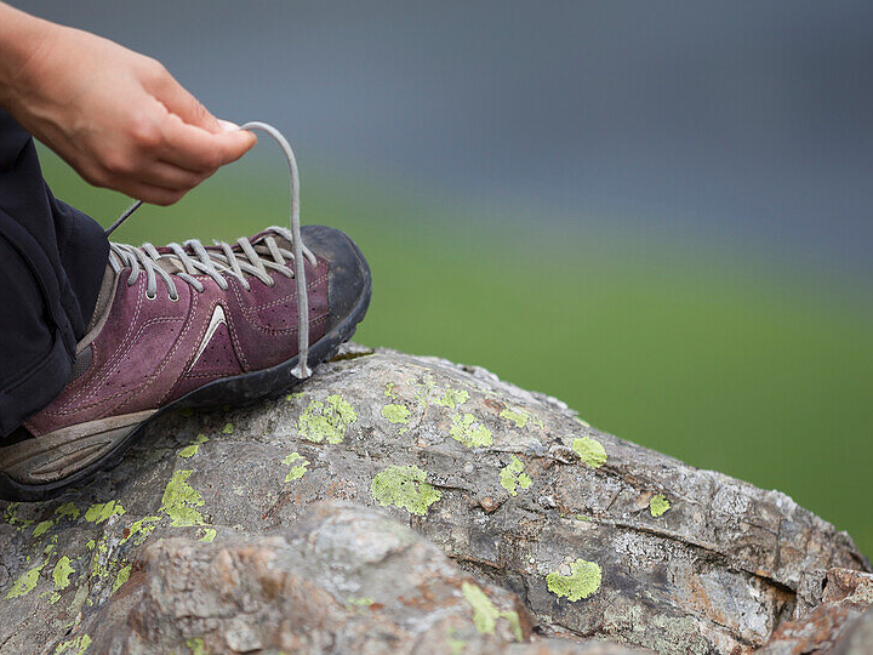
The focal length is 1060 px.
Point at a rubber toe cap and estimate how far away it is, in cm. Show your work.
Location: (341, 272)
Opposite edges: (324, 226), (360, 320)
Size in the image = √((360 - 324)² + (320 - 226)²) = 101 px
Physical size ≈ 7.0 cm
Depth = focal length × physical size / size in the image = 1060 × 7.0 / 101 = 73.5 cm
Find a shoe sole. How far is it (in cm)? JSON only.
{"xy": [124, 429], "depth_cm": 62.8}
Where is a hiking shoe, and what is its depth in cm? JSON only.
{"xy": [180, 349], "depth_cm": 63.8}
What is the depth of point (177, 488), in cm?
63.7
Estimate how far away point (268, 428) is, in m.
0.672
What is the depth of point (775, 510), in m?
0.666
